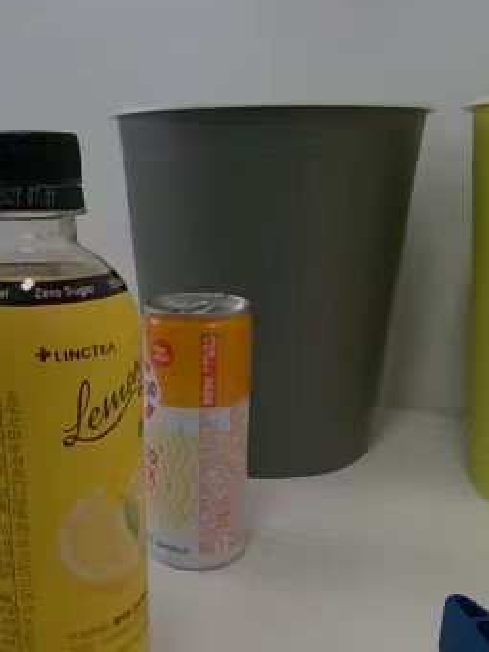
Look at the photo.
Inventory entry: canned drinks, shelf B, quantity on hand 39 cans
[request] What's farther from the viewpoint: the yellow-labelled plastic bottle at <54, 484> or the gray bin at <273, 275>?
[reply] gray bin
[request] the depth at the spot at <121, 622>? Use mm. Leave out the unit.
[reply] 227
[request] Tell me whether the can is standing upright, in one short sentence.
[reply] Yes, the can is standing upright.
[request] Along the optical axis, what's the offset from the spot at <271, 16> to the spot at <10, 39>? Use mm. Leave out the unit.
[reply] 127
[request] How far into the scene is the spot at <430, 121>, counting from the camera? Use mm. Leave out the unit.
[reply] 599
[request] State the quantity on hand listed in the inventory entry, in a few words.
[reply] 39 cans
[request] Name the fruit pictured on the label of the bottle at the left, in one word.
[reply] Lemon
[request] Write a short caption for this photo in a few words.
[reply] Drinks and bins on a white surface
